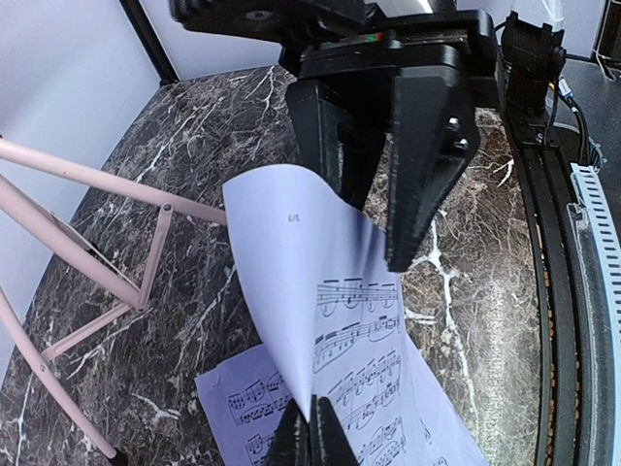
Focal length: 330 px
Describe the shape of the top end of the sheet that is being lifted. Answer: It curls over into a rounded bend.
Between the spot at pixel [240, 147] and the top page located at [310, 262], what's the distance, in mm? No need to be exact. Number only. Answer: 424
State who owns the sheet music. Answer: I can't tell who owns it from the photo.
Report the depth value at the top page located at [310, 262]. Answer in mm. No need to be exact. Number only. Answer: 103
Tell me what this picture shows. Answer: A black robotic gripper is next to a curled sheet of printed music, with more sheet music lying on a dark marbled surface and a pale pink metal frame at the left.
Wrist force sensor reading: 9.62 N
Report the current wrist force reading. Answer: 9.62 N
